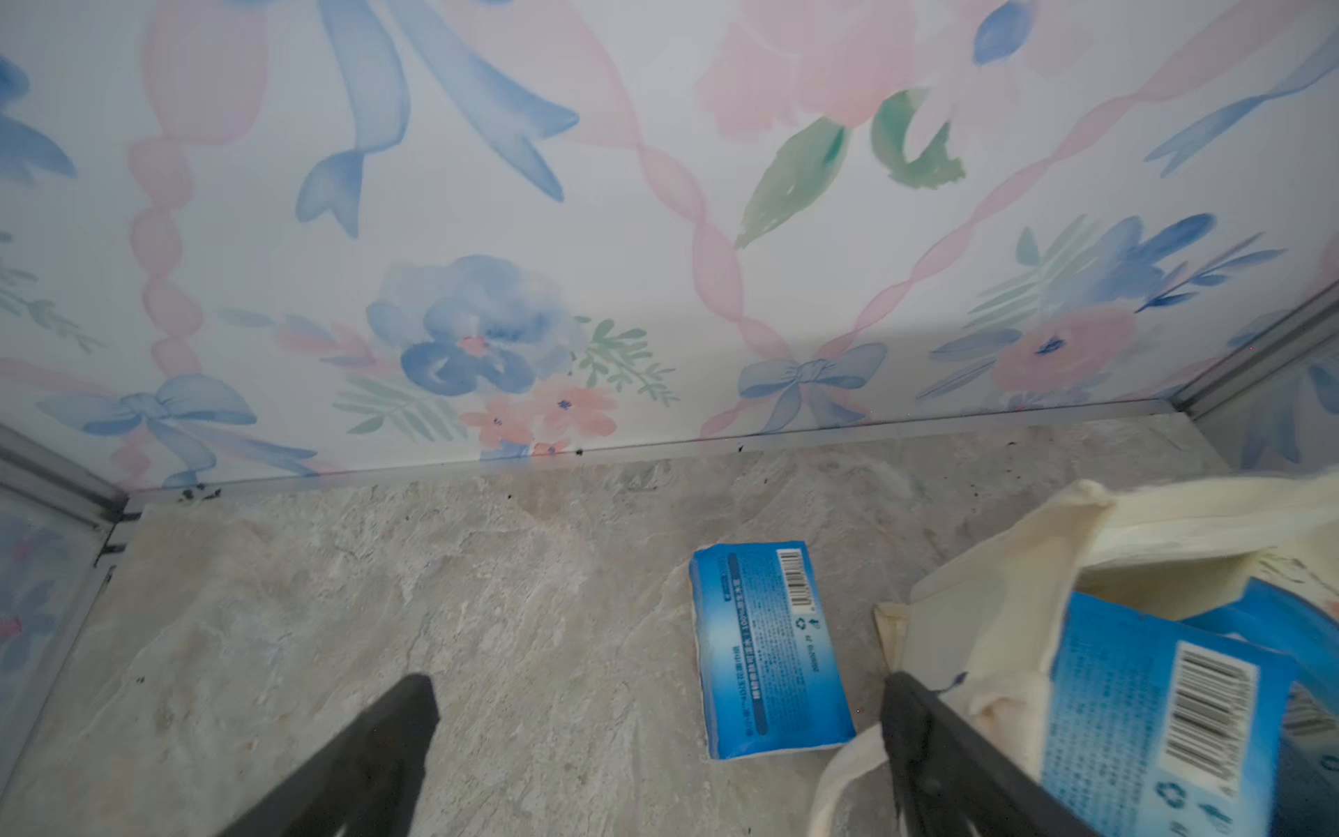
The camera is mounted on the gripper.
Question: Can the hand, opened 4.3 centimeters, get around the blue pack at (x=774, y=695)?
Answer: no

Question: Find the depth of the blue pack at (x=774, y=695). Give it in cm.
Answer: 31.3 centimeters

